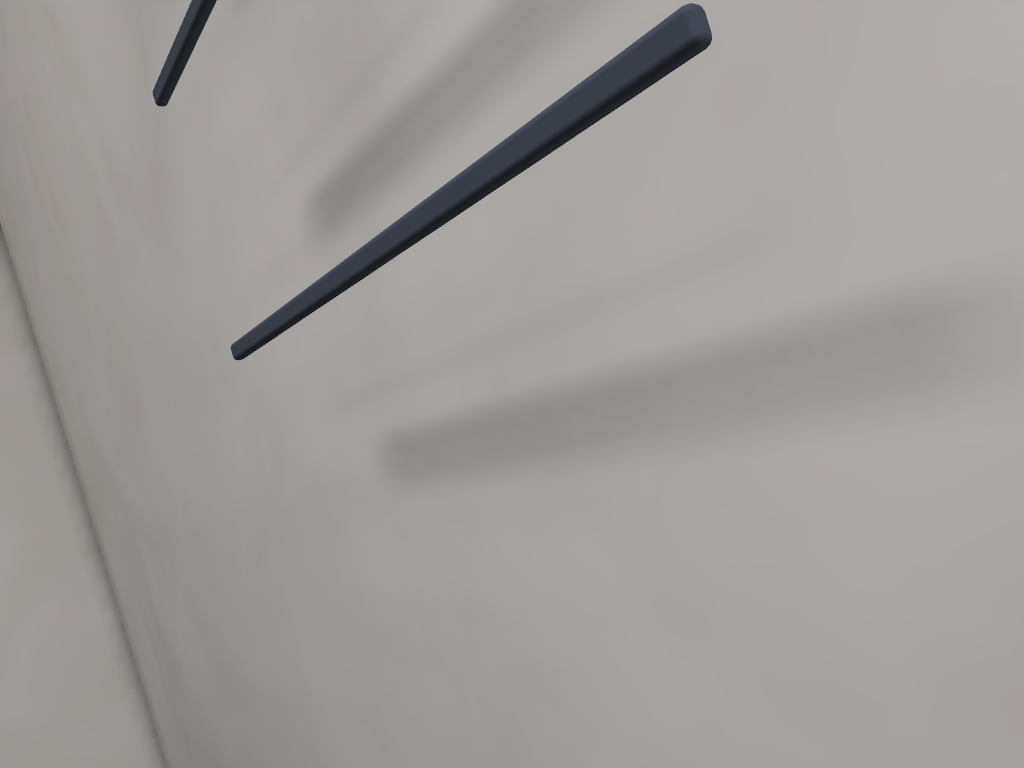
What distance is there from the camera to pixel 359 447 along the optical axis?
1.929ft

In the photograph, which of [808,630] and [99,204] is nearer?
[808,630]

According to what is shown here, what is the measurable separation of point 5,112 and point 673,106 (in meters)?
1.521

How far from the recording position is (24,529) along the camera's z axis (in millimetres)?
1655

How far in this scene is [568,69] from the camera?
33.8cm

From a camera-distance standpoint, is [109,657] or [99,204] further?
[109,657]

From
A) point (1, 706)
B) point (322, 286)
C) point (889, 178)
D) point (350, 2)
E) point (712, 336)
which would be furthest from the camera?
point (1, 706)

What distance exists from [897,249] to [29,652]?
1920 millimetres

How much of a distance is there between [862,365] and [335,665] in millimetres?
633

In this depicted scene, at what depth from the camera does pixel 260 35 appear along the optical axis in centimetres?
55.3

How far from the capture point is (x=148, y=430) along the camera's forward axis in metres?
1.107

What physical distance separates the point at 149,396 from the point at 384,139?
756 mm

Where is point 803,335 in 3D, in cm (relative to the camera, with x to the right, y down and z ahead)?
(11.1, -1.8, 28.1)

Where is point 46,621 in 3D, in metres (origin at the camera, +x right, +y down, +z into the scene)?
(-1.036, 0.529, 1.648)

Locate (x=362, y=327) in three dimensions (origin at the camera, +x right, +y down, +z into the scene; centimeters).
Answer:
(-10.9, -4.1, 53.9)

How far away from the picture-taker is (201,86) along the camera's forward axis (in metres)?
0.658

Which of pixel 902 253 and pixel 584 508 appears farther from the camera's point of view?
pixel 584 508

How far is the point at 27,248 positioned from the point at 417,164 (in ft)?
4.775

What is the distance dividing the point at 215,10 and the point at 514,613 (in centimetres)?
52.7

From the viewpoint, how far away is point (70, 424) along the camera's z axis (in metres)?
1.644

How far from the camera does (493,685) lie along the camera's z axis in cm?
51.6

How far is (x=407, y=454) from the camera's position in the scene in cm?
53.2

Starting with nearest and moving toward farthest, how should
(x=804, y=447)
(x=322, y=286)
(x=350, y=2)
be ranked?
(x=804, y=447)
(x=322, y=286)
(x=350, y=2)
